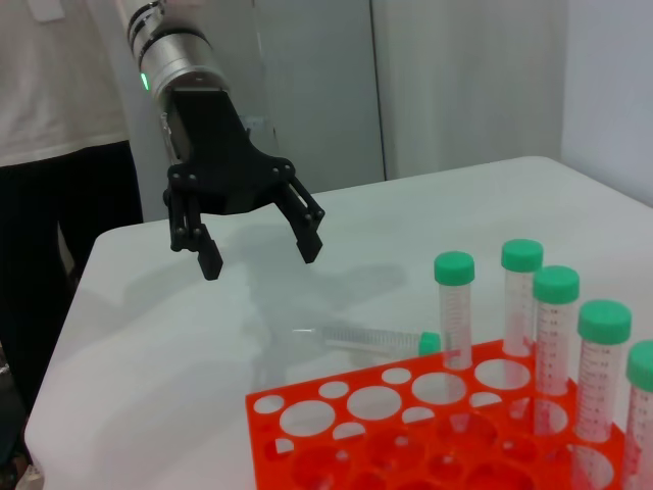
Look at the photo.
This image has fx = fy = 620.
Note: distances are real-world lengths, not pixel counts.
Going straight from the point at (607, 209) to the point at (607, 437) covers 49.0 cm.
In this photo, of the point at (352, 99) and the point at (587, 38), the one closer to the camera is the point at (587, 38).
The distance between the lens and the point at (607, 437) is 25.2 cm.
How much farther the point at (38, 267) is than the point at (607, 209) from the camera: 50.9 cm.
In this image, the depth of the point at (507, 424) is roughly 27.3 cm.
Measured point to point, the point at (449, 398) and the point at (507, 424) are 2.8 cm apart.
